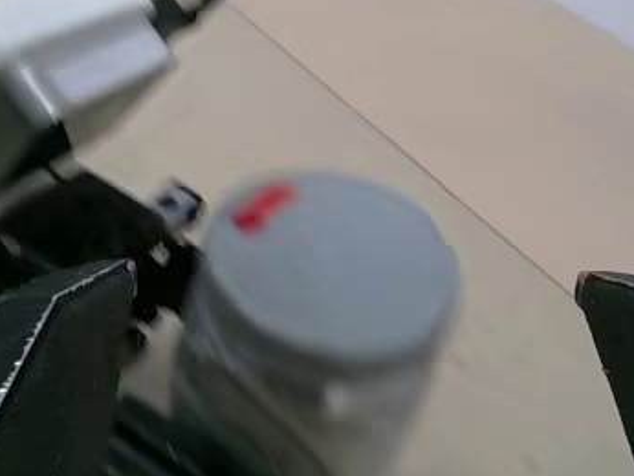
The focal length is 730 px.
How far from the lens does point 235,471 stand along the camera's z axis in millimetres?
163

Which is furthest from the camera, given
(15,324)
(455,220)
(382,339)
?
(455,220)

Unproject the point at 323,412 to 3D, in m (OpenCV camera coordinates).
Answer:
(0.001, 0.034, 0.142)

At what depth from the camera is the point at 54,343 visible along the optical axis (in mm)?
73

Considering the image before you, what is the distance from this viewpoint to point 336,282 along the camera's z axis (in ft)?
0.470

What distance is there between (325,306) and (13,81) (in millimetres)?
72

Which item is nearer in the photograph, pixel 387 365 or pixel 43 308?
pixel 43 308

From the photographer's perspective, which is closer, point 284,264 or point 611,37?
point 284,264

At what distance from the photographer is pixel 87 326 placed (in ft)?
0.266

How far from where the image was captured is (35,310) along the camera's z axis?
2.94 inches

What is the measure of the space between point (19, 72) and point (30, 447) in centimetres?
8.8

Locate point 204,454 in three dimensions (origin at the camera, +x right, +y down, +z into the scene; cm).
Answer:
(-2.6, 4.9, 16.4)

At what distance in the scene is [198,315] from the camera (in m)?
0.150

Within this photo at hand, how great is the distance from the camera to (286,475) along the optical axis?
0.159m

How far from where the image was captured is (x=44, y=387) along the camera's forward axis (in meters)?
0.069

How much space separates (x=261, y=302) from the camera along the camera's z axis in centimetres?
13.7

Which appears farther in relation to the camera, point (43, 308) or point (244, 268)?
point (244, 268)

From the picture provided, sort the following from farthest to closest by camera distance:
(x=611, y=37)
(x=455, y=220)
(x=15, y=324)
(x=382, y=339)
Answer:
(x=611, y=37)
(x=455, y=220)
(x=382, y=339)
(x=15, y=324)

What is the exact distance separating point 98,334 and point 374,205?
8.4cm

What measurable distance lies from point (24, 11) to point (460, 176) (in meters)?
0.330

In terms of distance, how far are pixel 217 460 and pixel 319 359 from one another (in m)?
0.046

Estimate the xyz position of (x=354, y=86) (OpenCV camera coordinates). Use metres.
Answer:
(0.025, -0.103, 0.489)

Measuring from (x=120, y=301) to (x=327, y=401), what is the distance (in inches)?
2.31
